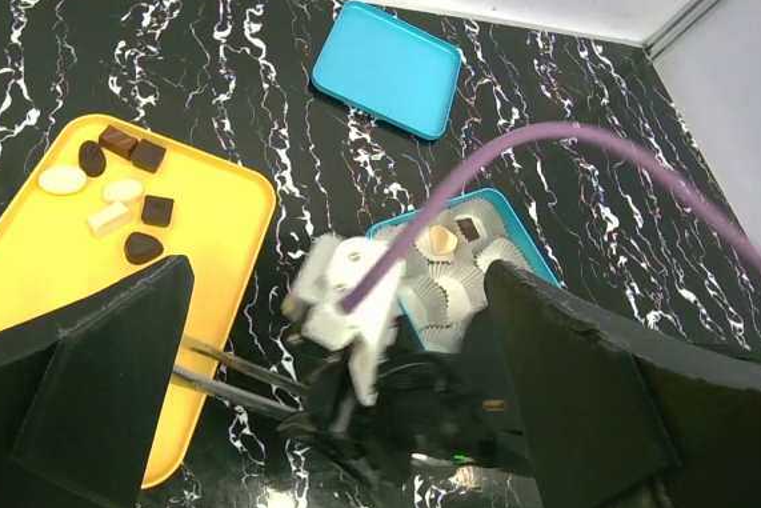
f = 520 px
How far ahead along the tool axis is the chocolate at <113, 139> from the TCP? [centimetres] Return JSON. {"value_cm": 30.0}
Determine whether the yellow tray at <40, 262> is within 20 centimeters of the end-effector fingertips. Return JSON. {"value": false}
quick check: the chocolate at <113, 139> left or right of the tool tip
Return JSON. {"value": "left"}
